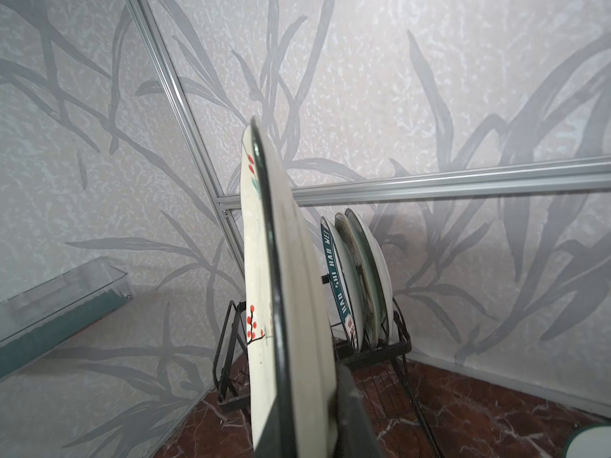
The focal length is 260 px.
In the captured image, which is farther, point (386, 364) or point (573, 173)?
point (386, 364)

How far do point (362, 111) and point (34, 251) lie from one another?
0.65 meters

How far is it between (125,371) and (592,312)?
90.9cm

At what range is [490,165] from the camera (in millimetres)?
377

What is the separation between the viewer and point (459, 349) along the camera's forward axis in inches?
21.40

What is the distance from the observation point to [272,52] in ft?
1.62

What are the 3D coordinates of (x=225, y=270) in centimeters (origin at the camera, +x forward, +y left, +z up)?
(80.6, 24.6, -12.0)

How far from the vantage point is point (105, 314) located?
48.5 centimetres

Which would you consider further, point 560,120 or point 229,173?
point 229,173

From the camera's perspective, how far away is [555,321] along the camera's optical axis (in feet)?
1.37

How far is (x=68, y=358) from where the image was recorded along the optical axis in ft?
1.75

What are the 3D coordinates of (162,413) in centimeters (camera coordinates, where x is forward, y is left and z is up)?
(67.0, 36.4, -44.0)

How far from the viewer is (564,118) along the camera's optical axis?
31.3 centimetres

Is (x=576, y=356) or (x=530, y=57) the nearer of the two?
(x=530, y=57)

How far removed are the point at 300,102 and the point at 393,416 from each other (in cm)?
59.8

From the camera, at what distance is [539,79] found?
31.1 cm

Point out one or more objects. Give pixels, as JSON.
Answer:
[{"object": "cream floral plate", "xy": [285, 316]}]

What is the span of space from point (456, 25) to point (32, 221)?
0.76 m
